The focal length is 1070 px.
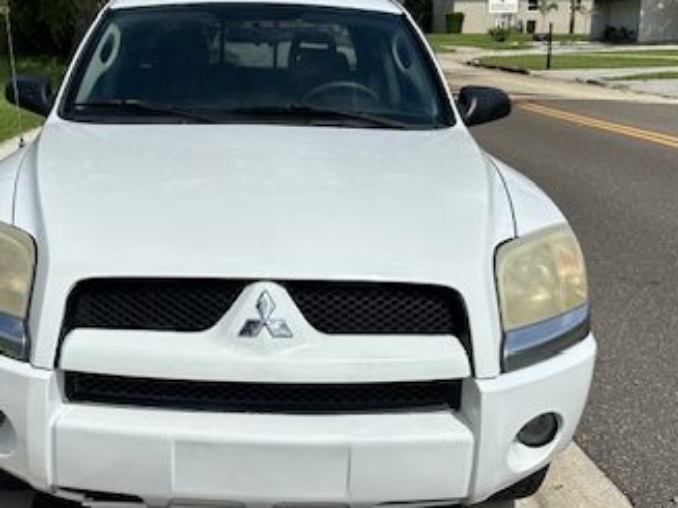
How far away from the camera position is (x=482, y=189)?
330 cm

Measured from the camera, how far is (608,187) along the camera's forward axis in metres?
10.6

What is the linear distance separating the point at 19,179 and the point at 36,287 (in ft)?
2.17

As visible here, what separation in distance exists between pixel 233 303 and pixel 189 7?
2308 mm

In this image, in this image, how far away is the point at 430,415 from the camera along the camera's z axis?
9.29 ft

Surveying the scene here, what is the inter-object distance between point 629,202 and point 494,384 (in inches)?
287

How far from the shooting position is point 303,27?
15.0 feet

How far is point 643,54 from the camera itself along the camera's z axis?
46.8 meters

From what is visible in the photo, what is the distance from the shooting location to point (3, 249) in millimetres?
2892

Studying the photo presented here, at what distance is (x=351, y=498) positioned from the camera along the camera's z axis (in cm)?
277

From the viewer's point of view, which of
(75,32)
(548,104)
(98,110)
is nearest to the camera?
(98,110)

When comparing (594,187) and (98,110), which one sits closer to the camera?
(98,110)

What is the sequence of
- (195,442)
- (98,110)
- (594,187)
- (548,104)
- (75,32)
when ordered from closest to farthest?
(195,442) < (98,110) < (594,187) < (548,104) < (75,32)

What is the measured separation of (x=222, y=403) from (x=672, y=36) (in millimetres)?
68561

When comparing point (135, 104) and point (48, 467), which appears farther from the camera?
point (135, 104)

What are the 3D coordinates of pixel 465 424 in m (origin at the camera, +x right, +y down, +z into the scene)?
(0.33, 0.44, 2.83)

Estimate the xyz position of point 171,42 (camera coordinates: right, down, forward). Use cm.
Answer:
(-70, -88, 442)

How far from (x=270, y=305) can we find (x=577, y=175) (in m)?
9.12

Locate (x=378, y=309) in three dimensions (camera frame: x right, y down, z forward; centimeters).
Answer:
(10, 15, 284)

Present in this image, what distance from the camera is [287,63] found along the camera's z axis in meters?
4.40

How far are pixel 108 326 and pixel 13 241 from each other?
0.40 metres

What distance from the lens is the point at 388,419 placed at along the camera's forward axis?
2783mm
